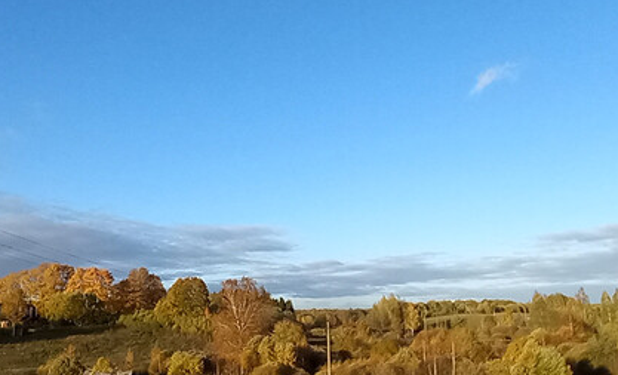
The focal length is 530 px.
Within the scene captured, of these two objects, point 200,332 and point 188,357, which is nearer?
point 188,357

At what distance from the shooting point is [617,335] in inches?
2053

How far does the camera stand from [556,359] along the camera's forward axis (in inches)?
1687

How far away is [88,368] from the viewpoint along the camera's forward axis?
43132mm

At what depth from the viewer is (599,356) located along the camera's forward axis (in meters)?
52.1

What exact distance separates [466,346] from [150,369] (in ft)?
117

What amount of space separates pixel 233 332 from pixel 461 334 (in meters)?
28.3

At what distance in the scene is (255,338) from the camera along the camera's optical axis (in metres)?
54.5

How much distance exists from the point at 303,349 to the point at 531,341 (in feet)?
74.2

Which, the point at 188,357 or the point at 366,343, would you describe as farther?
the point at 366,343

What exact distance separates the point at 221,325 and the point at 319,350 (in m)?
13.2

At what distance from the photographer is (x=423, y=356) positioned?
57132 mm

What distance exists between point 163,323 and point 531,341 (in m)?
51.5

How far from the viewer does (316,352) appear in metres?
61.3

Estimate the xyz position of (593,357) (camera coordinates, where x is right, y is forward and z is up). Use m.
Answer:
(27.31, 52.34, -16.67)

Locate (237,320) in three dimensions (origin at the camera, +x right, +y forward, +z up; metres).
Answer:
(-7.86, 56.80, -14.69)

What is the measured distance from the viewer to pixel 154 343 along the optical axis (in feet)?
222

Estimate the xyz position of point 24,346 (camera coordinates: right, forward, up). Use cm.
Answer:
(-3380, 6012, -1894)

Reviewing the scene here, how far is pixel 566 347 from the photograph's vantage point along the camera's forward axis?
57895 mm

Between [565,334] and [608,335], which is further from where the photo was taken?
[565,334]

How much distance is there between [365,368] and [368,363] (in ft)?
5.05
